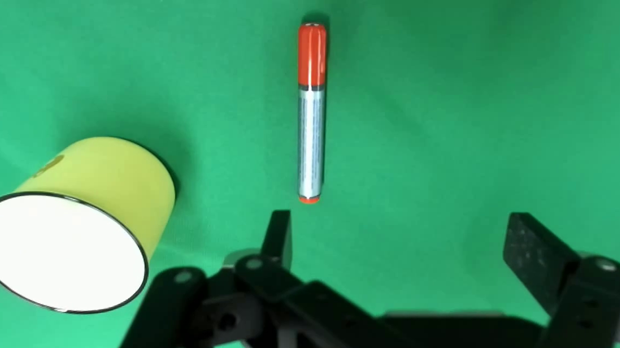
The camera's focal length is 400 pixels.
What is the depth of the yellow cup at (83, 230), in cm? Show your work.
Real size ≈ 9.7 cm
Edges: (40, 169), (132, 298)
Apparent size = √((132 − 40)² + (298 − 169)²) = 158 px
Depth = focal length × real size / apparent size = 400 × 9.7 / 158 = 24.6 cm
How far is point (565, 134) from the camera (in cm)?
30.0
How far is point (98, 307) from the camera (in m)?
0.26
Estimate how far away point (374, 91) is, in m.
0.28
